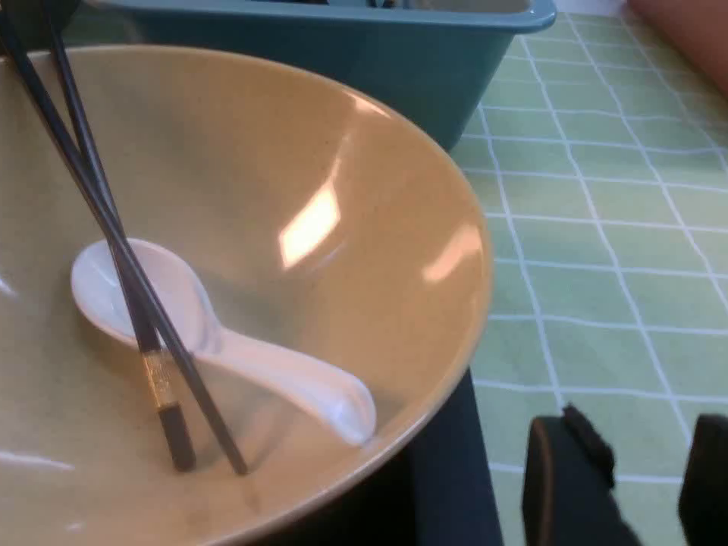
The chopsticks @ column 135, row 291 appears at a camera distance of 26 cm.
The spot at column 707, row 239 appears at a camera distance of 37 cm.
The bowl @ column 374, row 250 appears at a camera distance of 27 cm.
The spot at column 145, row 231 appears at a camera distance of 30 cm.
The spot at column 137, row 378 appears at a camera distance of 27 cm.
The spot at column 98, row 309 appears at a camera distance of 27 cm.
